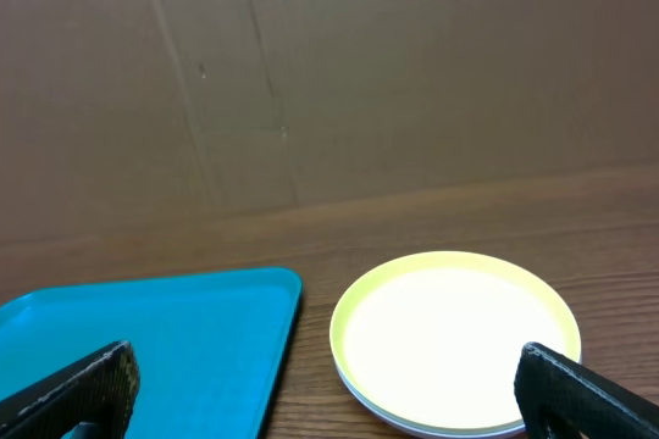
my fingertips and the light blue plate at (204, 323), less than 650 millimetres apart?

Yes.

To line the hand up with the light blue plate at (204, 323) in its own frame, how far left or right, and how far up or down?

Left 129 millimetres, down 205 millimetres.

